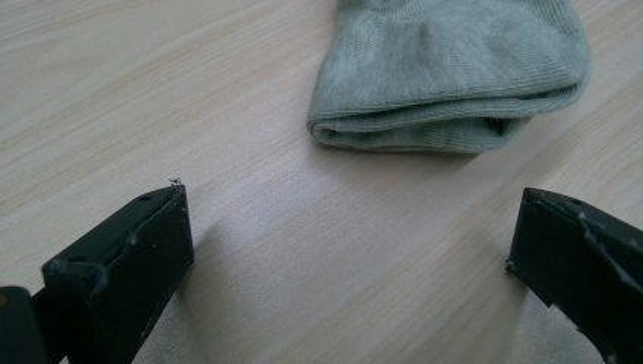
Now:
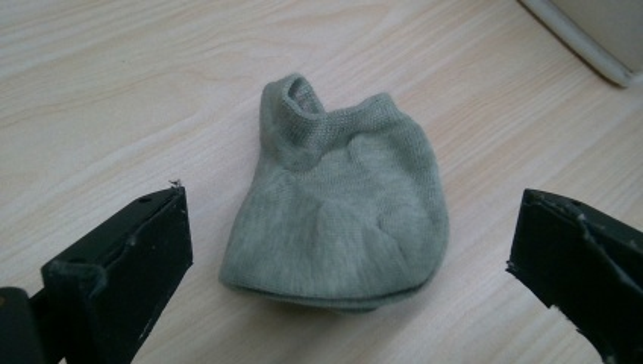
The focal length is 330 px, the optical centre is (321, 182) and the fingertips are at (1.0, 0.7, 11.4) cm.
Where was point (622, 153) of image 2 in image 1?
out of view
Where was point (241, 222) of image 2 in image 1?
[329, 65]
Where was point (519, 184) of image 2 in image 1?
out of view
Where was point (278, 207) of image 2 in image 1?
[369, 49]
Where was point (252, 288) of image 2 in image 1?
[354, 113]
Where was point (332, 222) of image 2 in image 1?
[446, 27]
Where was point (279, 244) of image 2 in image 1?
[379, 73]
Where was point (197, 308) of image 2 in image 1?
[277, 173]
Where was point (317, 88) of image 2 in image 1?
out of view
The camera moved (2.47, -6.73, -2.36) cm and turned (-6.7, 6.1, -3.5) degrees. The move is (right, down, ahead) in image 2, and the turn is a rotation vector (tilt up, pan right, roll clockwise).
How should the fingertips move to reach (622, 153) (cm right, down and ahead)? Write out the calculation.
In image 1: out of view, so can't triangulate
Depth: about 17.9 cm
Right of the camera: about 16.5 cm
Down from the camera: about -1.6 cm
From the fingertips = (right, down, depth) - fingertips = (16.5, -1.6, 17.9) - (1.0, 0.7, 11.4) = (15.5, -2.3, 6.5) cm
Between the fingers? no
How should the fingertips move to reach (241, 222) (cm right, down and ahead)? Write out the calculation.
In image 1: (329, 65)
Lens distortion: small
With the camera's turn undone = (329, 65) rotated by (6.7, -6.1, 3.5) degrees = (302, 19)
Disparity in y = 19 - 222 = -203 px
Pixels from centre = 19 - 182 = -163 px
Depth = (focal length * move down - pixels from centre * move ahead) / disparity = (330 * (-6.73) - (-163) * (-2.36)) / (-203) = (-2220.9 - 384.68) / (-203) = -2605.58 / (-203) = 12.8 cm
Right of the camera = (x - centre x) * depth / focal length = (241 - 321) * 12.8 / 330 = -3.1 cm
Down from the camera = (y - centre y) * depth / focal length = (222 - 182) * 12.8 / 330 = 1.6 cm
From the fingertips = (right, down, depth) - fingertips = (-3.1, 1.6, 12.8) - (1.0, 0.7, 11.4) = (-4.1, 0.9, 1.4) cm
Between the fingers? maybe
